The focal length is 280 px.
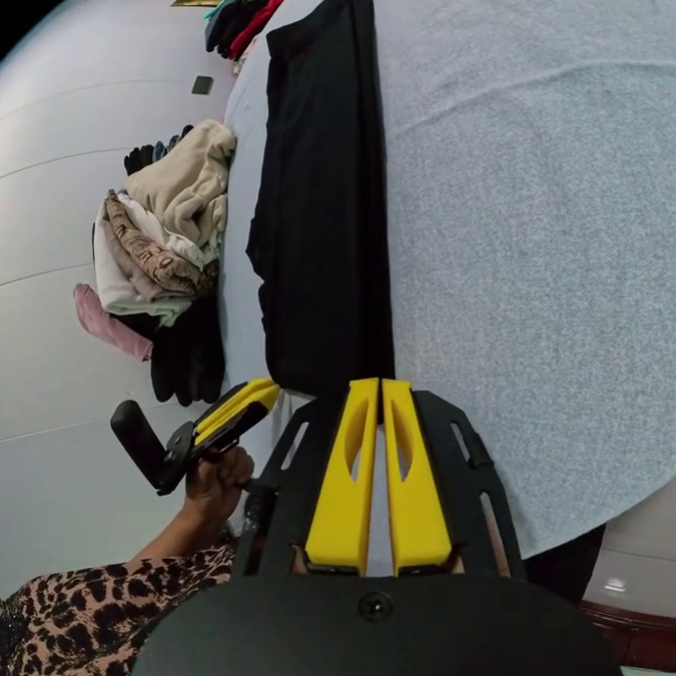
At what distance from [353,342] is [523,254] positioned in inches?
5.49

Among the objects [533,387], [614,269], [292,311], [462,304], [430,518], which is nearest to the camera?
[430,518]

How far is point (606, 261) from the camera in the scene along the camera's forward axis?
0.280 ft

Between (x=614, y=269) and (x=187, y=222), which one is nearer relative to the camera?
(x=614, y=269)

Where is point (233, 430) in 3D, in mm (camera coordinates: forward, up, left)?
(283, -94, 115)

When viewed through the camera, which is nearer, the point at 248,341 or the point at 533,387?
the point at 533,387

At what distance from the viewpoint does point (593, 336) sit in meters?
0.09

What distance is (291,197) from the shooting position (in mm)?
302

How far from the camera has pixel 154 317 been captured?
669 millimetres

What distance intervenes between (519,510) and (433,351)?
0.366 feet

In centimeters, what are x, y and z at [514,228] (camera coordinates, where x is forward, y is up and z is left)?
(12.3, 6.0, -8.6)

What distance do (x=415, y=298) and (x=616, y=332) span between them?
0.399ft

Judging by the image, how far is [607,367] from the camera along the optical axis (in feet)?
0.28

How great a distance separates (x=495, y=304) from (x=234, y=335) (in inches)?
22.63

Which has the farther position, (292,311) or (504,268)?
(292,311)

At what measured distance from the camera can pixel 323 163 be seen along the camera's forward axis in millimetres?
248

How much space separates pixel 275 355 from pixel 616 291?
343mm

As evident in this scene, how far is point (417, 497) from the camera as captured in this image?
64mm

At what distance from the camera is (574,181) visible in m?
0.09

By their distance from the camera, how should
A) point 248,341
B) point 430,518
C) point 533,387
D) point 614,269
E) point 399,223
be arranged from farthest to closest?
point 248,341
point 399,223
point 533,387
point 614,269
point 430,518

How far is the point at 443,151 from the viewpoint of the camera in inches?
6.11

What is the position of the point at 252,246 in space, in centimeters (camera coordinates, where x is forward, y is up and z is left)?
(38.6, 13.0, 11.9)
